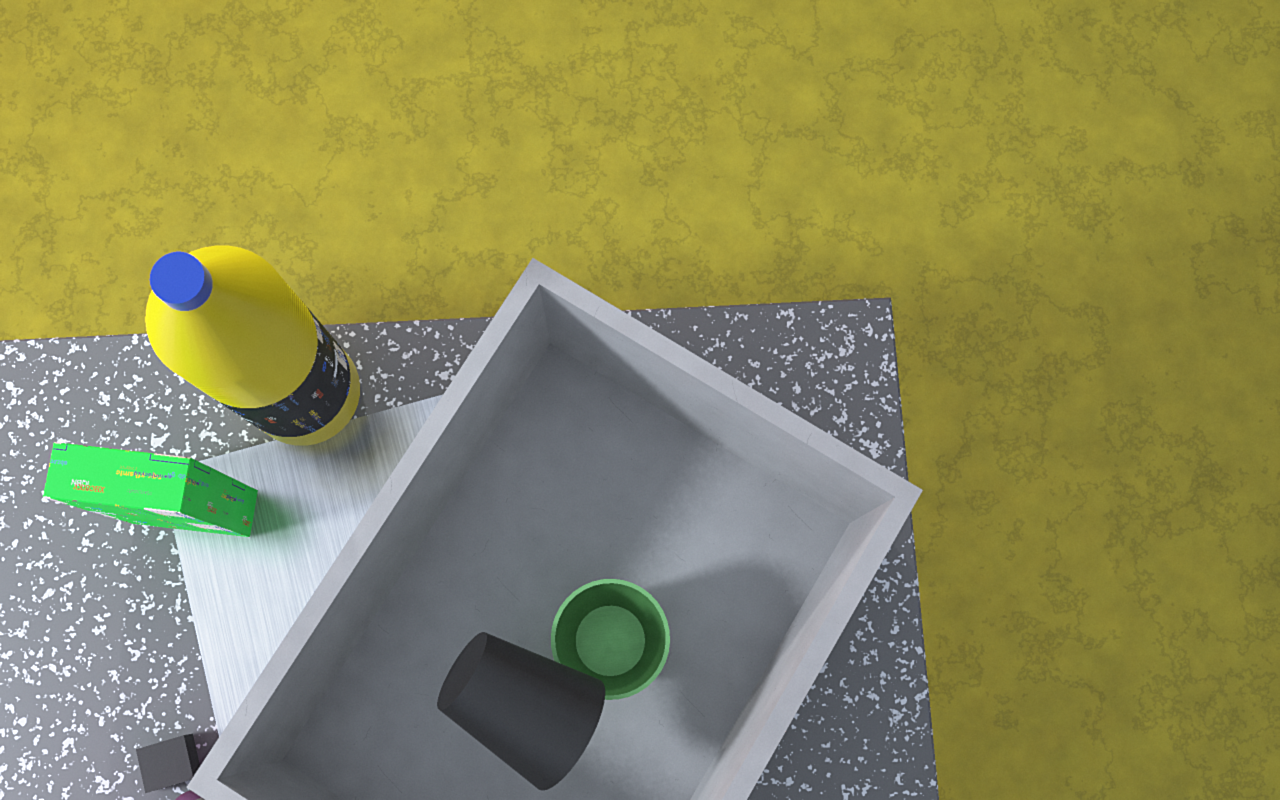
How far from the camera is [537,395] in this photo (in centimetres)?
104.0

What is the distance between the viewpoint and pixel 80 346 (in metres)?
1.04

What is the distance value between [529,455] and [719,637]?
0.20 meters

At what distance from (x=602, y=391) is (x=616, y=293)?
847 millimetres

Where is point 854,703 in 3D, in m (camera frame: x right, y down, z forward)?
(0.162, 0.230, 1.002)

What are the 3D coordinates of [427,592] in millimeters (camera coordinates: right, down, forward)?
(-162, 147, 1008)

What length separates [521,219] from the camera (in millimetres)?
1894

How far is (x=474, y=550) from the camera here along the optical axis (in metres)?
1.01

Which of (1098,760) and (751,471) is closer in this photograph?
(751,471)

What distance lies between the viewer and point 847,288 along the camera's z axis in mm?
1885

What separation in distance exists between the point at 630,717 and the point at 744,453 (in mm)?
216

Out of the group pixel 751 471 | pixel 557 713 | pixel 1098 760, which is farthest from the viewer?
pixel 1098 760

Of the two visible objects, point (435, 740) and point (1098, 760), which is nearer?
point (435, 740)

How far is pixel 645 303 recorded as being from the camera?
1874 millimetres

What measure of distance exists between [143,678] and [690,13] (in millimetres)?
1322

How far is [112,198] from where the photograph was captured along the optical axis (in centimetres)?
188.6

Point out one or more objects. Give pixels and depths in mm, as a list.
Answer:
- box (150, 489): 854 mm
- block (168, 762): 962 mm

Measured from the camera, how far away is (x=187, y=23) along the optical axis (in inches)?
76.41
